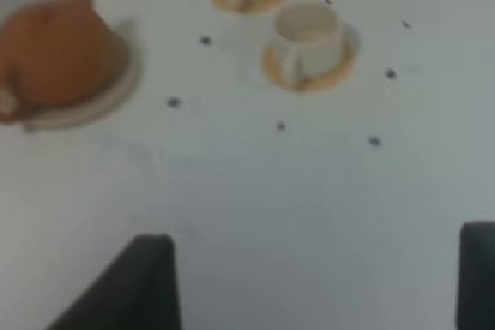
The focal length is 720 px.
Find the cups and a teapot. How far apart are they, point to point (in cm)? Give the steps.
Cups: at (309, 35), depth ≈ 58.0 cm
Teapot: at (52, 57), depth ≈ 52.1 cm
Gap in the image plane ≈ 18.8 cm
Depth gap = 58.0 − 52.1 = 5.9 cm
Straight-line distance = √(gap in the image plane² + depth gap²) = √(18.8² + 5.9²) = 19.7 cm
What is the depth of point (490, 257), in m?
0.102
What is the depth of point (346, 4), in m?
0.646
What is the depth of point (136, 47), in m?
0.619
